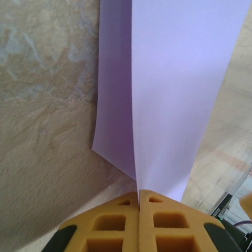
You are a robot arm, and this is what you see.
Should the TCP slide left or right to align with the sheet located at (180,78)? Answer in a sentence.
Relative to my fingers, the sheet located at (180,78) is on my right.
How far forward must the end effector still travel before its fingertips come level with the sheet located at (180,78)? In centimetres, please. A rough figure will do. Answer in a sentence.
Ignoring sideways offset, the sheet located at (180,78) is ahead of the fingertips along the approach axis by 3 centimetres.
